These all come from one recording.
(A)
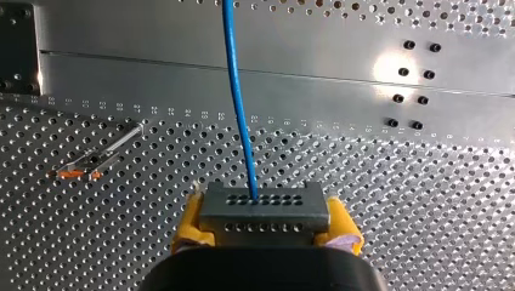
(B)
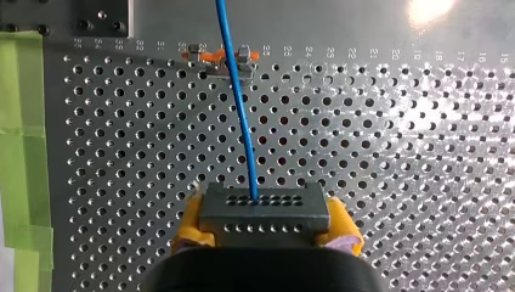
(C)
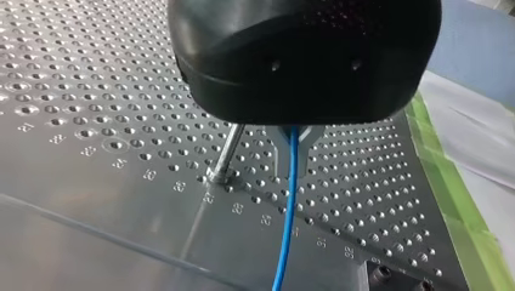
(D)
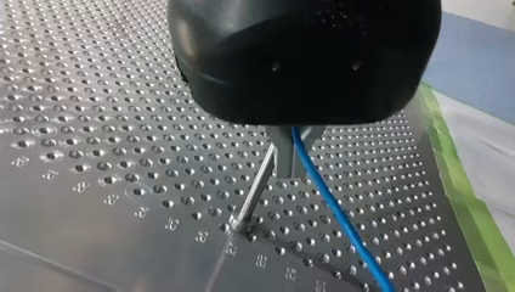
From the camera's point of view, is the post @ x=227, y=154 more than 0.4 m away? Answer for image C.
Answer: nope
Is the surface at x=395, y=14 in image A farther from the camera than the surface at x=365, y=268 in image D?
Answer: yep
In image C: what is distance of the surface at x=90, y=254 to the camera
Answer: 0.178 m
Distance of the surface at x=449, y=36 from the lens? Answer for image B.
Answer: 0.337 m
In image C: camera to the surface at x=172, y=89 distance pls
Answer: 0.329 m
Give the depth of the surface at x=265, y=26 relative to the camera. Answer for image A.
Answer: 0.409 m
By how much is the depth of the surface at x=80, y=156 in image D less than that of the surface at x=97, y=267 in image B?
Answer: 0.131 m
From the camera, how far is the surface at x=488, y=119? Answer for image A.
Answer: 0.443 m
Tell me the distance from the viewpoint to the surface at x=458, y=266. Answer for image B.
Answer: 0.374 m
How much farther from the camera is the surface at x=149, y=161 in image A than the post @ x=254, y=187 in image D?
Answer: 0.225 m
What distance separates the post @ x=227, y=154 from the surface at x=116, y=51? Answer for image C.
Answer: 0.177 m
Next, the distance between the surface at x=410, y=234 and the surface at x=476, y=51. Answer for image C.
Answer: 0.900 m
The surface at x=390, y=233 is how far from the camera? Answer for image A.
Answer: 0.489 m
